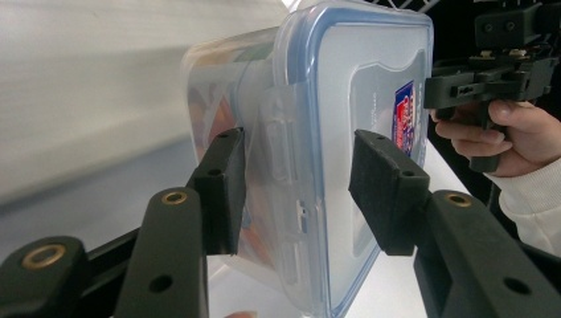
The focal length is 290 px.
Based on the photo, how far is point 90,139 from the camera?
0.145 metres

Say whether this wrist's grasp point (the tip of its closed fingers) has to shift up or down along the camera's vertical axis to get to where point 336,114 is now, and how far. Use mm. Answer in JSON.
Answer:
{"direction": "up", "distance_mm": 21}

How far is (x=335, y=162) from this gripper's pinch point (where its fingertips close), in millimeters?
19

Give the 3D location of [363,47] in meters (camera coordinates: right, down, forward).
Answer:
(0.041, -0.056, 0.143)

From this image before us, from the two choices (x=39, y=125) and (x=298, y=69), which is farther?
(x=39, y=125)

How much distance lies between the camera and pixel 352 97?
5.56 inches

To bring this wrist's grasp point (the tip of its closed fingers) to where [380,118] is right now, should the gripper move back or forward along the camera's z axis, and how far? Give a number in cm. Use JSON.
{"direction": "forward", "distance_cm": 7.1}

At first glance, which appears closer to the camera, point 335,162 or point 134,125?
point 335,162

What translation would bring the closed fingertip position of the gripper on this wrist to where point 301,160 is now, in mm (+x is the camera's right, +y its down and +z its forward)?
(-3, -1, -10)

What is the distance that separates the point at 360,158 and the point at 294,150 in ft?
0.080

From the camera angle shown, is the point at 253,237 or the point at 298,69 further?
the point at 253,237

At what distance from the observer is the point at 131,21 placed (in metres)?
0.203

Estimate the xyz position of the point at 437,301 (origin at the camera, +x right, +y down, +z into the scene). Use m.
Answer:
(0.037, 0.034, 0.068)

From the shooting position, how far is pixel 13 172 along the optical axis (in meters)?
0.119

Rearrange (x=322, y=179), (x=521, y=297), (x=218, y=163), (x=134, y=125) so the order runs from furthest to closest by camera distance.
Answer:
(x=134, y=125), (x=322, y=179), (x=218, y=163), (x=521, y=297)

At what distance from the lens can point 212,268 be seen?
6.59 inches

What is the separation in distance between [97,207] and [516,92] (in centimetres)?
30.2

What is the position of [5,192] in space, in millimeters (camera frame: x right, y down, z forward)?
(-117, 14, 122)

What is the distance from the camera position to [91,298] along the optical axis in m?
0.062

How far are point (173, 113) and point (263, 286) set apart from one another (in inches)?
4.95

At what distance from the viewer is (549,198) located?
28.1cm

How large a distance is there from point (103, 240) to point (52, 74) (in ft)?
0.296

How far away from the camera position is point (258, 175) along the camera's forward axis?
12.1 cm

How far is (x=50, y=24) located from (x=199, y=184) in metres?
0.160

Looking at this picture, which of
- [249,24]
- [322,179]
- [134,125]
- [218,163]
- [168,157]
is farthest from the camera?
[249,24]

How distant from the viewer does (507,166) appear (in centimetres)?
28.8

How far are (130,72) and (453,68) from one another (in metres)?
0.272
